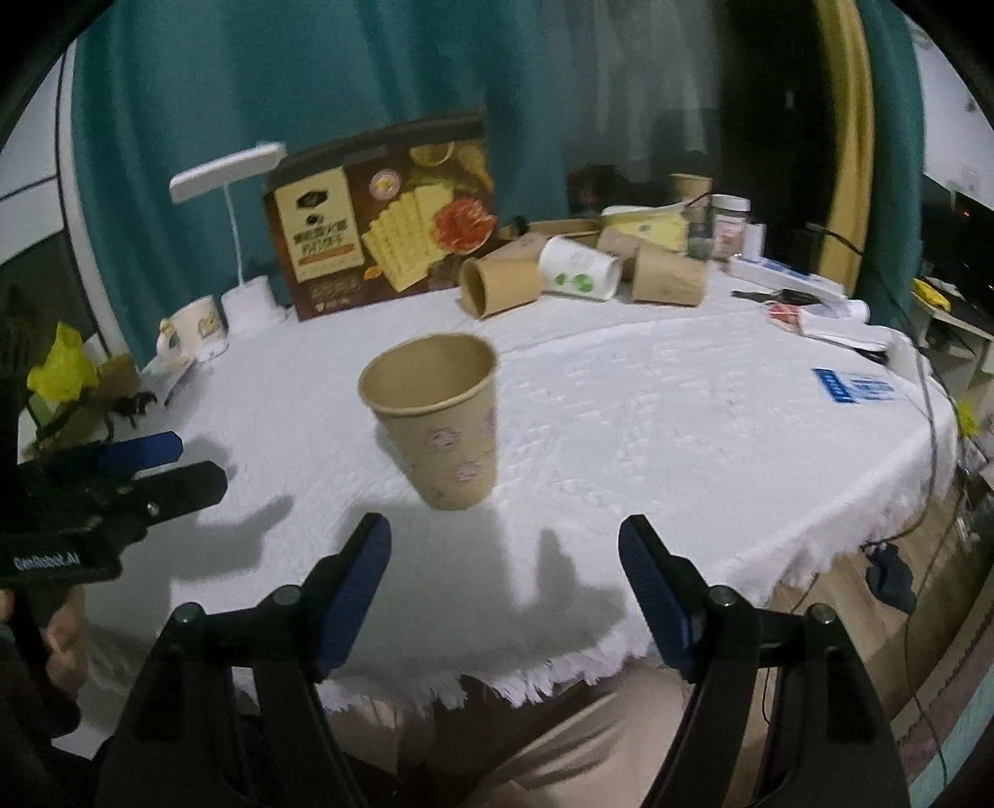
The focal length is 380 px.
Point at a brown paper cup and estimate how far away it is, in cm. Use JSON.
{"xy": [429, 391], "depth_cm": 23.4}
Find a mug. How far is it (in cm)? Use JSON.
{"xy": [198, 332], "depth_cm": 47.2}
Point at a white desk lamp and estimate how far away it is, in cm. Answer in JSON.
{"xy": [250, 307], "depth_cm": 51.6}
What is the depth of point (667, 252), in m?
0.38
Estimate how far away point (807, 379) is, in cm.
27.2
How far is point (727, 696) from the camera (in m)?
0.04
